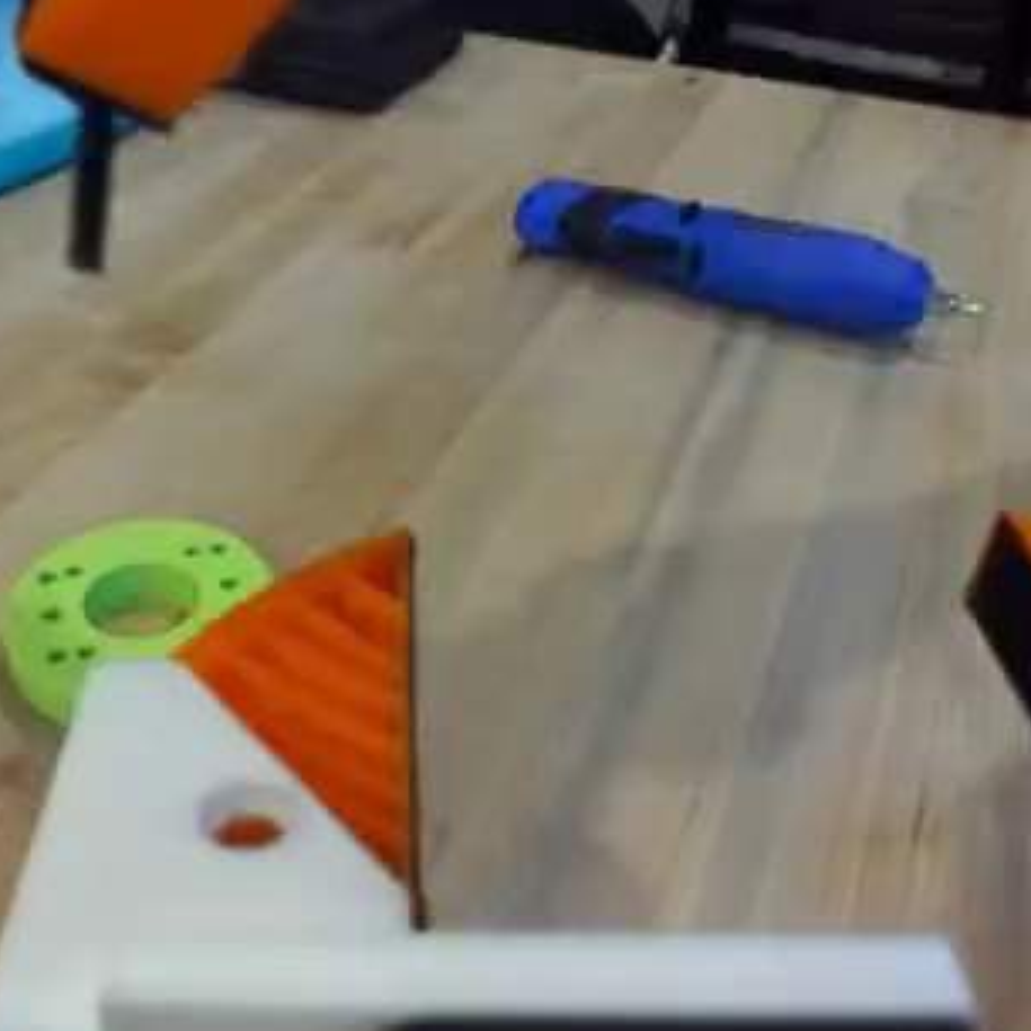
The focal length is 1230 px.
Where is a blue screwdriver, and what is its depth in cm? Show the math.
Pixel: (826, 278)
Opposite edges: (520, 208), (971, 312)
Size in pixels = sqrt((971 - 520)^2 + (312 - 208)^2) = 463 px
Actual size ≈ 23.0 cm
Depth = focal length * actual size / size in pixels = 1230 * 23.0 / 463 = 61.1 cm
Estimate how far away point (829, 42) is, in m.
1.736
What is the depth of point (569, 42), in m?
1.960
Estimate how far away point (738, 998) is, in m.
0.088
